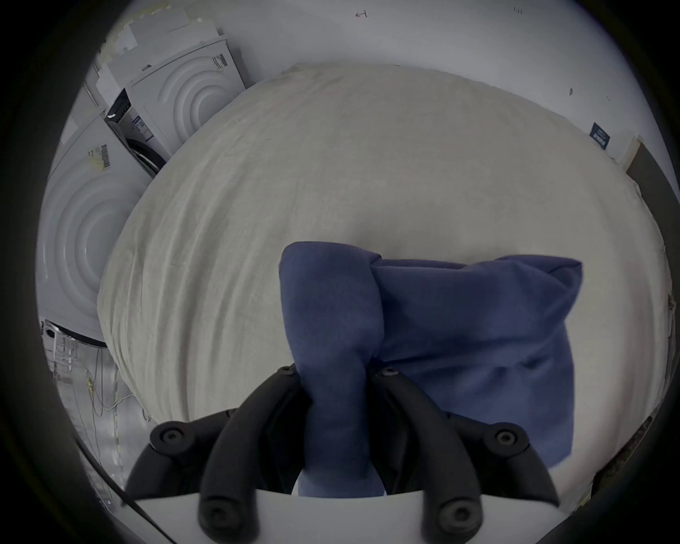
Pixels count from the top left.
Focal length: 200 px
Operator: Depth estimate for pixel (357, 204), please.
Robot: approximately 0.194 metres
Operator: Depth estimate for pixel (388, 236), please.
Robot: approximately 0.176 metres
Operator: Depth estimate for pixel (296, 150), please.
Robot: approximately 0.248 metres
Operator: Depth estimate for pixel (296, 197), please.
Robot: approximately 0.211 metres
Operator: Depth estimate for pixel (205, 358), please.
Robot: approximately 0.155 metres
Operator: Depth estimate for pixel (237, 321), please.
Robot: approximately 0.165 metres
